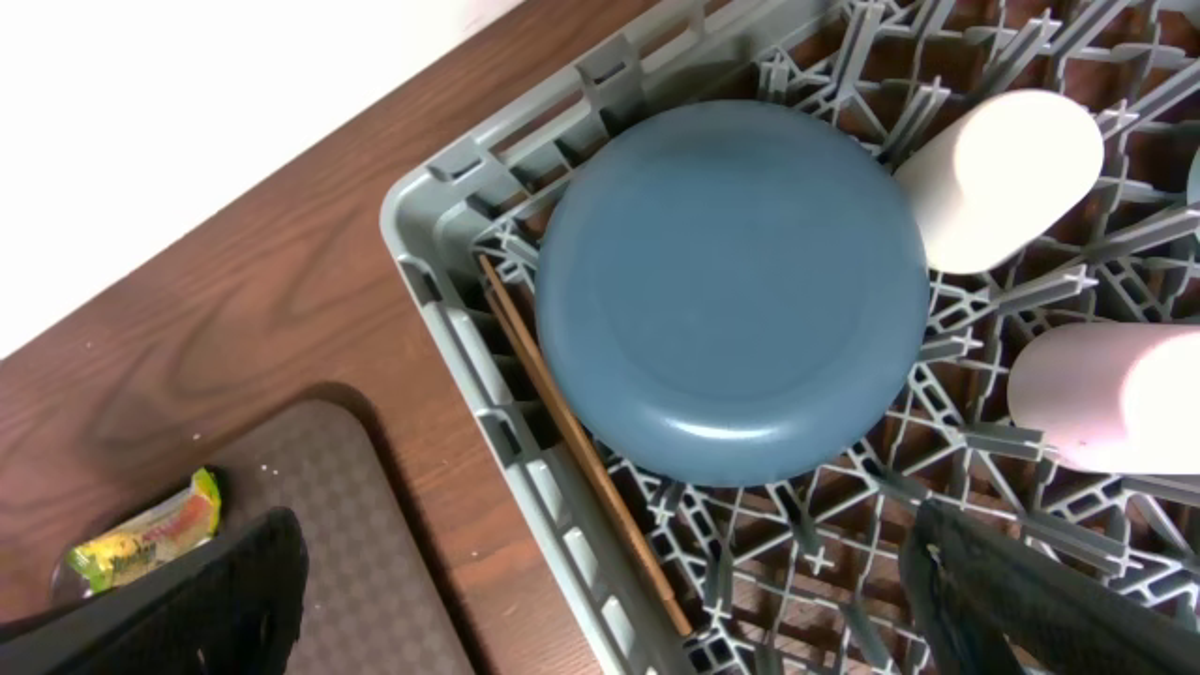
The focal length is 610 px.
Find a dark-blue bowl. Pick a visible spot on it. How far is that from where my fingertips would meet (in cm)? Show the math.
Where the fingertips would meet: pixel (593, 558), depth ≈ 9.5 cm
Dark-blue bowl: pixel (732, 282), depth ≈ 27.2 cm
Forward = object depth - fingertip depth = 27.2 - 9.5 = 17.7 cm
Right of the fingertips ≈ 6.2 cm
Down from the fingertips ≈ -5.8 cm
Distance = √(forward² + right² + down²) = √(17.7² + 6.2² + (-5.8)²) = 19.6 cm
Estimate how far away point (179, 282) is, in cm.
47.8
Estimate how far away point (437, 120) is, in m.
0.440
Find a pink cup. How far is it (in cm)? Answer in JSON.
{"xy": [1107, 396], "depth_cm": 24.8}
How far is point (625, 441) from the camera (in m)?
0.294
